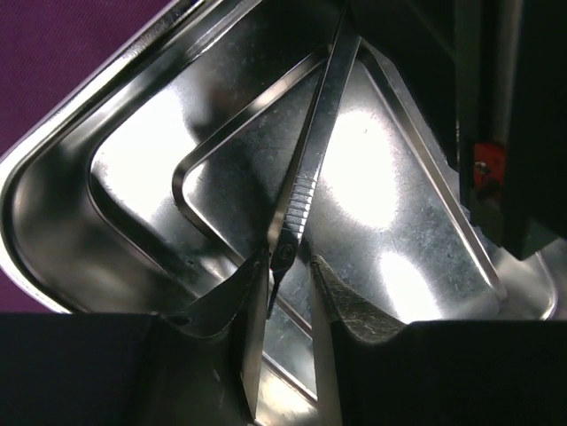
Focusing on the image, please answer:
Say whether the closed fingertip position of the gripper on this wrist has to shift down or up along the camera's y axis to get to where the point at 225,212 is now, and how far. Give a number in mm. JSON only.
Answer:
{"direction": "up", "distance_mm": 20}

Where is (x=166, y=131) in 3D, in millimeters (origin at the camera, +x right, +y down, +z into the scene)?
(-45, -31, 128)

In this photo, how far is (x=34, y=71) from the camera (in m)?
0.114

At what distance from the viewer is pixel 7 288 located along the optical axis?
0.142 metres

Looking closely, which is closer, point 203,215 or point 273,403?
point 203,215

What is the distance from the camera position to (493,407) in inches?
1.16

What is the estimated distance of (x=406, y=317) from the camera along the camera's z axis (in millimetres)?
181

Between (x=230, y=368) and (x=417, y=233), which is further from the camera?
(x=417, y=233)

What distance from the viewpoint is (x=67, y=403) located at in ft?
0.097

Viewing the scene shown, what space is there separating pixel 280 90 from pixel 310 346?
0.411 ft

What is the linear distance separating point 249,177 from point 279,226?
0.92 inches

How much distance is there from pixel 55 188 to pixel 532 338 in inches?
4.75

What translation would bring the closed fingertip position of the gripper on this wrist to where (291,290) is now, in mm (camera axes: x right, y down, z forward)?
(2, 17, 15)

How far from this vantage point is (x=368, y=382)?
0.169 feet

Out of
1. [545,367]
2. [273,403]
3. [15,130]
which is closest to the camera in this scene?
[545,367]

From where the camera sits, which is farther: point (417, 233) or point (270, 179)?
point (417, 233)

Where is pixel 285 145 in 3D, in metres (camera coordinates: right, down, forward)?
(-0.001, -0.028, 0.137)

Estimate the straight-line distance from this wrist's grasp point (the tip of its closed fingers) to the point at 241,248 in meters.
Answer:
0.021

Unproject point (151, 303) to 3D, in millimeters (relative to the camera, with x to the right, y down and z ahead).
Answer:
(-50, 32, 125)

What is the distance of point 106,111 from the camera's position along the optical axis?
11.7cm

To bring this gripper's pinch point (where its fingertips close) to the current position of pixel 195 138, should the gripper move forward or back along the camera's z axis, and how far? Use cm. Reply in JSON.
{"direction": "back", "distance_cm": 1.9}

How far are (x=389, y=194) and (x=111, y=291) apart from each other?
0.115 meters

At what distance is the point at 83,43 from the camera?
11.3cm

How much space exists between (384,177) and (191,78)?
8.6cm

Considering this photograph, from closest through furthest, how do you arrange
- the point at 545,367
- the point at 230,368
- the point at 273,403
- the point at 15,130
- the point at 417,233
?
the point at 545,367, the point at 230,368, the point at 15,130, the point at 417,233, the point at 273,403

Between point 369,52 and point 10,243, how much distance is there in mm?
129

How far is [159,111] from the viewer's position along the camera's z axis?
0.408ft
